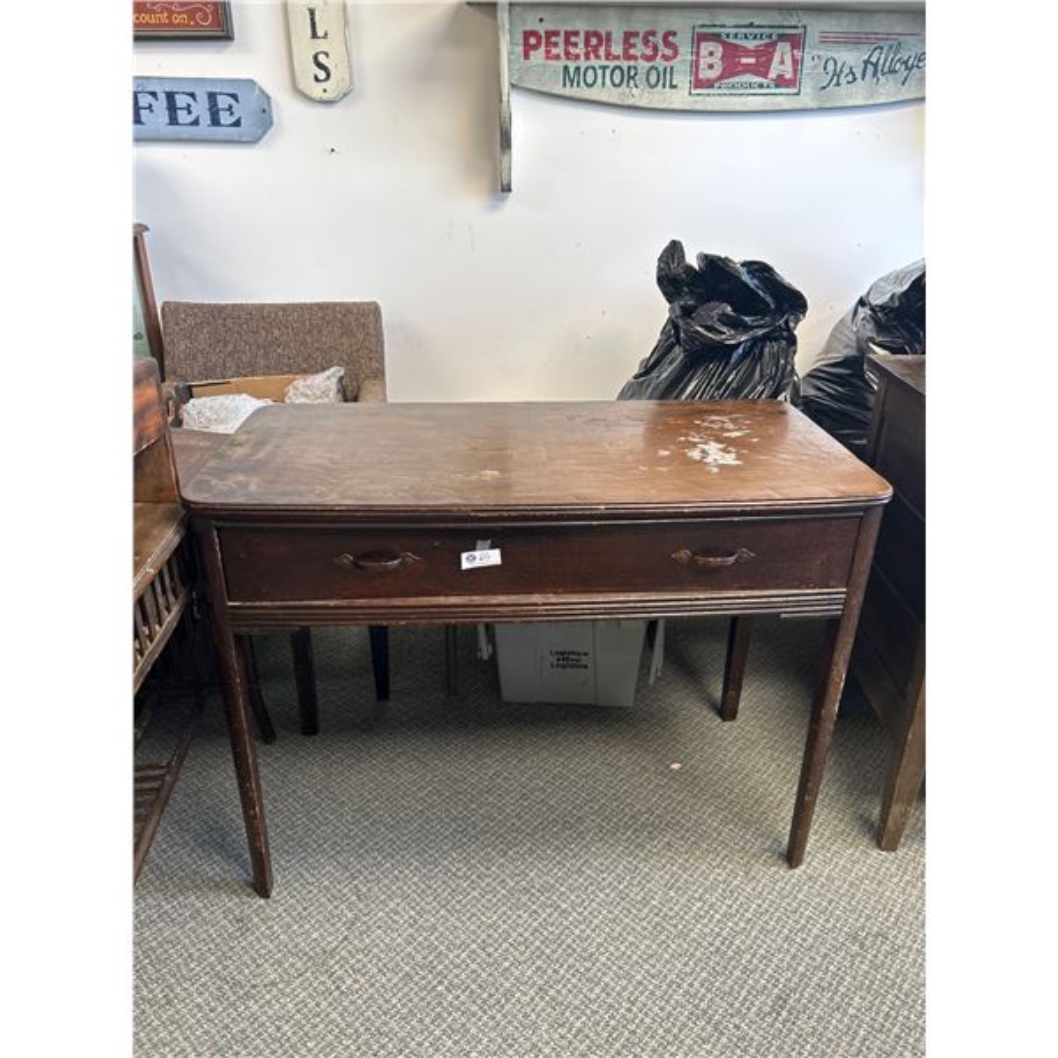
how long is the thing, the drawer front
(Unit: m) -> around 0.90 meters
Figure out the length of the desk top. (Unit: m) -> around 1.06 meters
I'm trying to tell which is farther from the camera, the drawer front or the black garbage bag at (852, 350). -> the black garbage bag
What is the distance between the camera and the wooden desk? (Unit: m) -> around 1.50 meters
